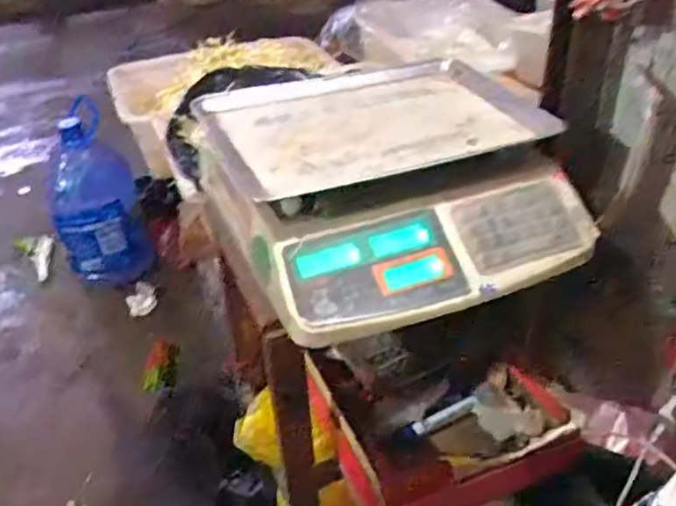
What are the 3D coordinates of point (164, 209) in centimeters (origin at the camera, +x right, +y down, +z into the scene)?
(-38.8, -9.9, 153.3)

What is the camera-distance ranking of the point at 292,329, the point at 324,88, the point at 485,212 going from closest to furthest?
the point at 292,329
the point at 485,212
the point at 324,88

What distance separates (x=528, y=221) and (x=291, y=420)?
15.33 inches

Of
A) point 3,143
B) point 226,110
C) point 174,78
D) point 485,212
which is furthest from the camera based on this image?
point 3,143

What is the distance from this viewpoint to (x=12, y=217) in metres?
1.821

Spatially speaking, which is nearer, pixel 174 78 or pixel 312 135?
pixel 312 135

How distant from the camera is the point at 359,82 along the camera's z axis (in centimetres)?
82.8

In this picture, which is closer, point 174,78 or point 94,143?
point 174,78

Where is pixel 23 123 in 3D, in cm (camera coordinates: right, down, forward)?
(-99.0, -40.8, 215.4)

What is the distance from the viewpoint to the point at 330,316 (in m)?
0.580

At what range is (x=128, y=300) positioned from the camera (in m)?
1.529

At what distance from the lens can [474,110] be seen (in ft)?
2.464

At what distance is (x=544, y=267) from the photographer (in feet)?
2.144

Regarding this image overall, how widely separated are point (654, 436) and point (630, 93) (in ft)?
1.198

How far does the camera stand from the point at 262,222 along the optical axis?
60.9cm

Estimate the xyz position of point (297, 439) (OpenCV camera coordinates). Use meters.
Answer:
(-0.051, 0.234, 0.860)

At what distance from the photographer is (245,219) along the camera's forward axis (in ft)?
2.080

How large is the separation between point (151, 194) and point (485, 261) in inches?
41.26

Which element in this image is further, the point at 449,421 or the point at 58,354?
the point at 58,354

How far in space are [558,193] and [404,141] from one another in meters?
0.165

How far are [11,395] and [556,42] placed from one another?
1.180 meters

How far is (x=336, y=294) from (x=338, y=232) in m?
0.059

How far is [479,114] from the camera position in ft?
2.433
